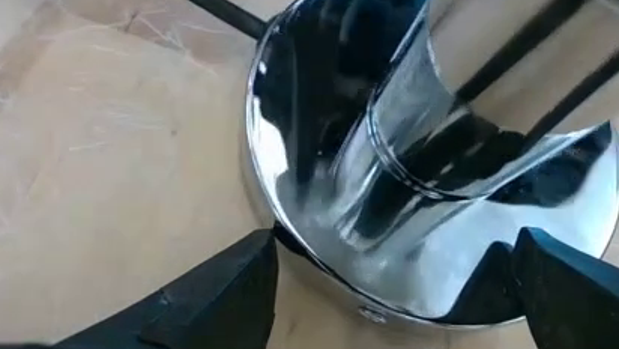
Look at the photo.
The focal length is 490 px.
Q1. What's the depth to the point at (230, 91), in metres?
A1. ~0.119 metres.

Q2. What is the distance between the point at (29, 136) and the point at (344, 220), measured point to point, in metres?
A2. ~0.070 metres.

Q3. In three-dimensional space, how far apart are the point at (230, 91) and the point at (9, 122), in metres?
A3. ~0.048 metres.

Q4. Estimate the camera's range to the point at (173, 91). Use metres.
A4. ~0.116 metres.

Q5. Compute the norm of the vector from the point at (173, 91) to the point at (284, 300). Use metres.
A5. ~0.055 metres.

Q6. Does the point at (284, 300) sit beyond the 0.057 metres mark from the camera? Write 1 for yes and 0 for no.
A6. 1

